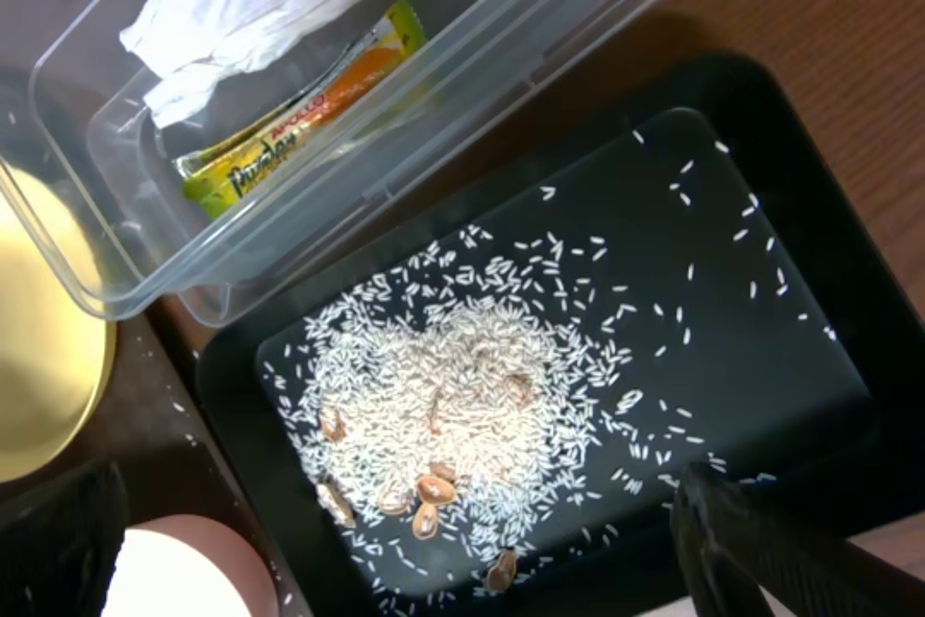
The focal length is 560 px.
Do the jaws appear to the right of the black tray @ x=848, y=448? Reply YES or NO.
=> NO
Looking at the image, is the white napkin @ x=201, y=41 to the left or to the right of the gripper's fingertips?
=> Left
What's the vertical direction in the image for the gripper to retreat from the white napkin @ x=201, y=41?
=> Down
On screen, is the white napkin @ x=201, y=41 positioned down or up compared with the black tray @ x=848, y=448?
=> Up
